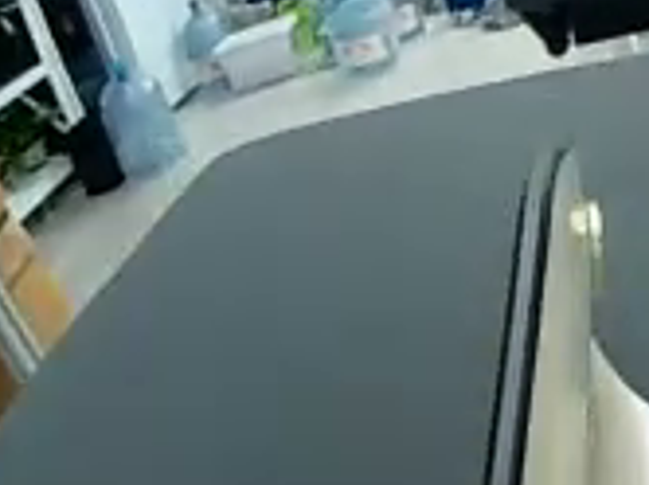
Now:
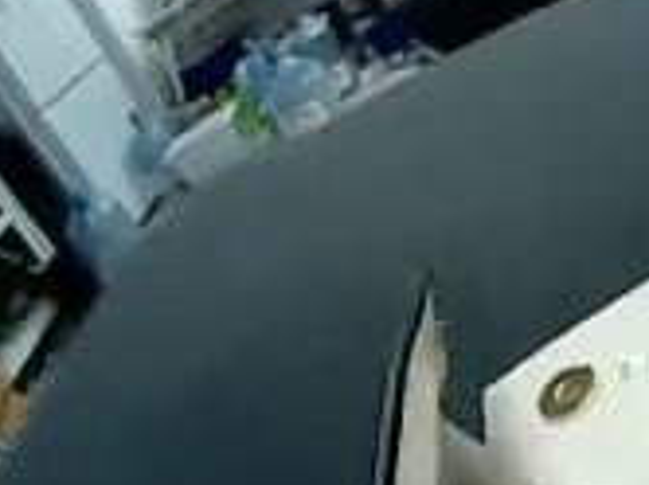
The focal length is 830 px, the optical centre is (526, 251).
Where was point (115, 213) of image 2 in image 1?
[154, 92]
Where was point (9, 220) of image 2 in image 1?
[46, 73]
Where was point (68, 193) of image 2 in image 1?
[110, 61]
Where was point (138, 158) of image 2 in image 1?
[187, 44]
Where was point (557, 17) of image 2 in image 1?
out of view
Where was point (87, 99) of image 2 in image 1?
out of view
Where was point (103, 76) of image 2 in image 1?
out of view
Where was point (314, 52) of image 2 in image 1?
out of view
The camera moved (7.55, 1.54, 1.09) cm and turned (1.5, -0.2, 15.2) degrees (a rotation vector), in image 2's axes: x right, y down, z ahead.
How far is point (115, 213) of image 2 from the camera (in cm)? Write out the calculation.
In image 1: (154, 92)
Lens distortion: too large to triangulate
Depth by eye ≈ 345.6 cm
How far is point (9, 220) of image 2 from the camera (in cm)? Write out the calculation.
In image 1: (46, 73)
Lens distortion: too large to triangulate
Depth by eye ≈ 323.2 cm
